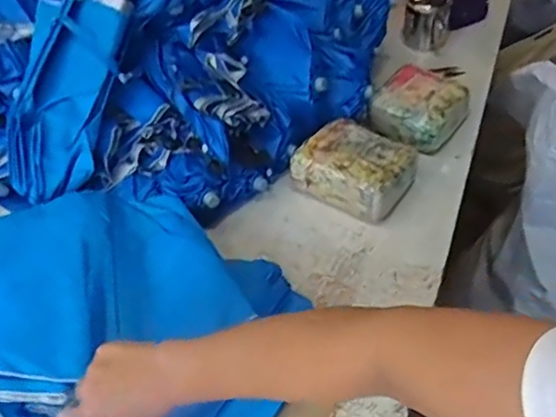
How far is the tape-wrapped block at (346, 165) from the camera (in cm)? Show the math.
Edge pixels: (299, 147), (403, 197)
Real size ≈ 16.5 cm
Apparent size = √((403 − 299)² + (197 − 147)²) = 115 px
Focal length ≈ 570 px
Distance from the camera = focal length × real size ÷ apparent size = 570 × 16.5 ÷ 115 = 81.8 cm
